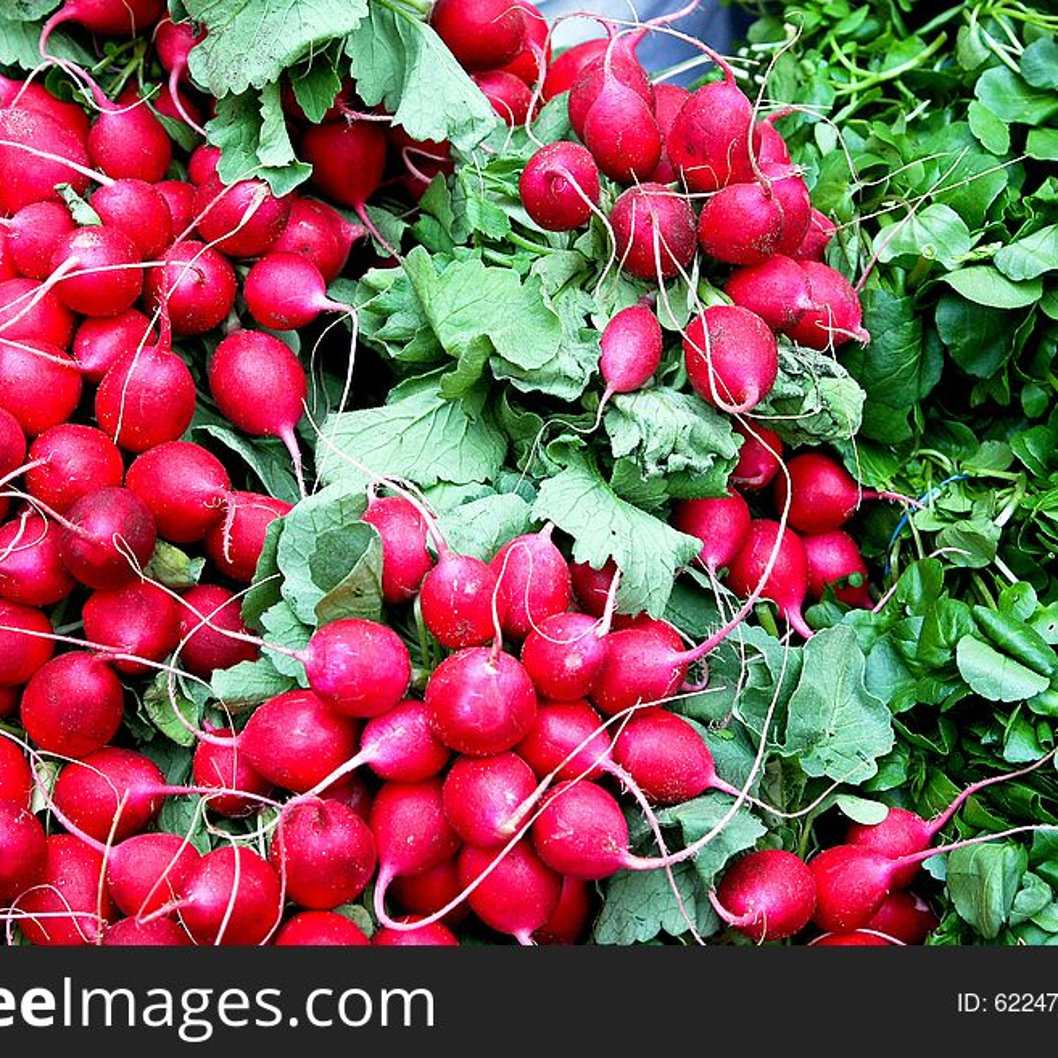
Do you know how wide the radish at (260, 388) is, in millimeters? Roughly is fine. 28 millimetres
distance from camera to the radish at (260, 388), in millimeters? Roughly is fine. 513 millimetres
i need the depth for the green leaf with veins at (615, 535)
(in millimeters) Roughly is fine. 480 millimetres
